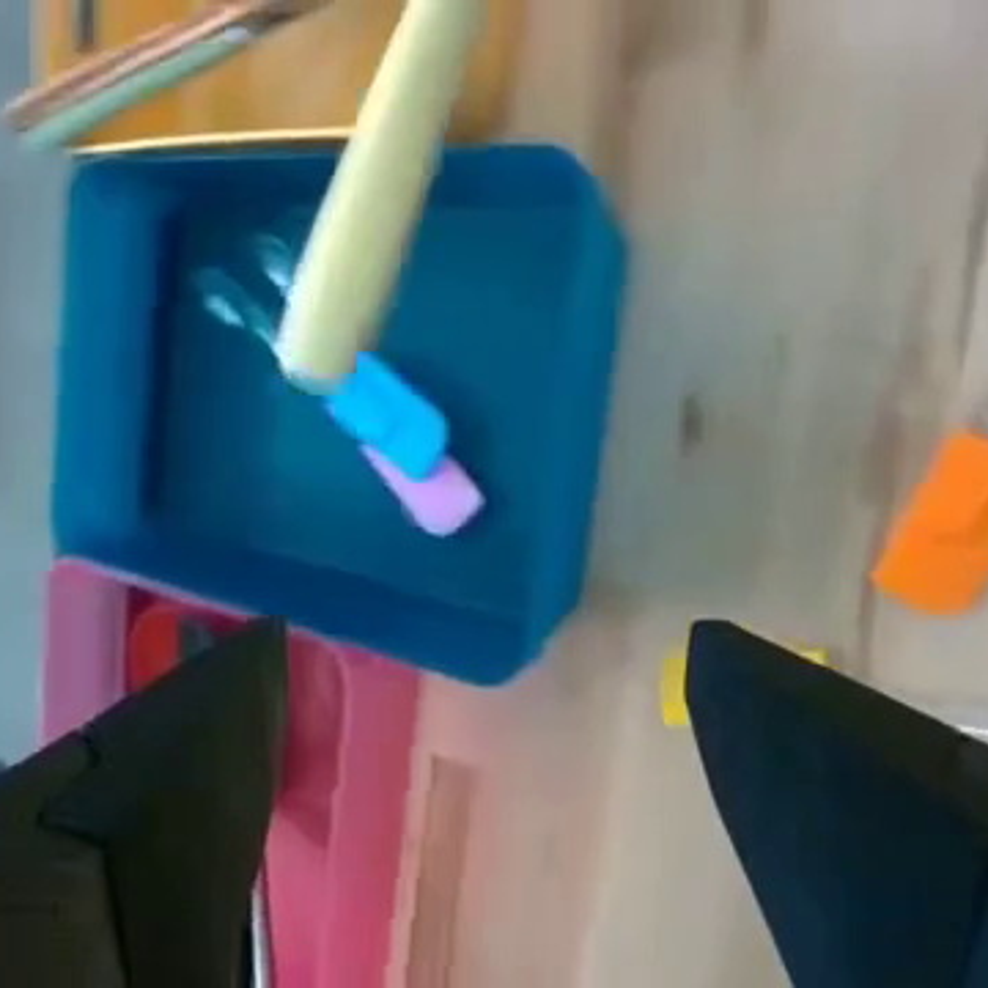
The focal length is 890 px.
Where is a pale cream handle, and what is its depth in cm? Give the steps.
Pixel: (360, 237)
Edges: (336, 171), (421, 203)
Size in pixels = √((421 − 336)² + (203 − 171)²) = 91 px
Physical size ≈ 1.8 cm
Distance from the camera = focal length × physical size / size in pixels = 890 × 1.8 / 91 = 17.6 cm
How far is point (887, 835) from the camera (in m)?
0.069
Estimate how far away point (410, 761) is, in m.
0.415
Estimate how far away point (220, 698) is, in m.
0.082
